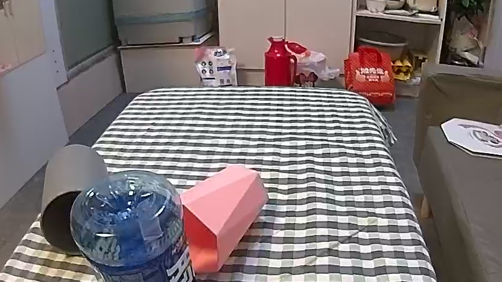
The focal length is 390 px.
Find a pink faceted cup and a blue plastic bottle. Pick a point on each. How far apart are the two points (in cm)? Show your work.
Pink faceted cup: pixel (224, 217), depth ≈ 29.6 cm
Blue plastic bottle: pixel (143, 258), depth ≈ 20.9 cm
Offset in the image plane ≈ 4.1 cm
Depth offset = 29.6 − 20.9 = 8.7 cm
Total distance = √(offset in the image plane² + depth offset²) = √(4.1² + 8.7²) = 9.6 cm
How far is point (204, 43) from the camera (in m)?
1.942
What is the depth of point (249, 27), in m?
1.898
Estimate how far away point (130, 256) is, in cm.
20.6
